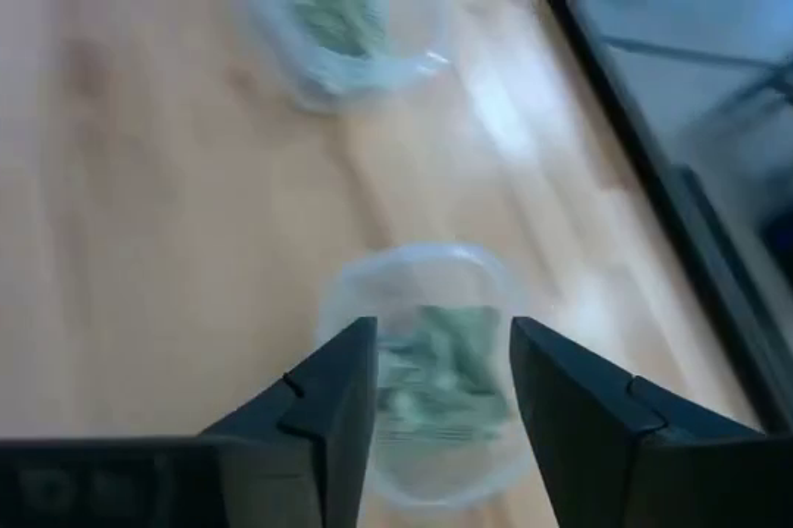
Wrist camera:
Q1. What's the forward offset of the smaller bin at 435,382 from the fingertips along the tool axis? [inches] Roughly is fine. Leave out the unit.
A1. 2

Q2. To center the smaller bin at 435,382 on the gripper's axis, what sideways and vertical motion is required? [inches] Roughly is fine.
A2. left: 0, down: 2

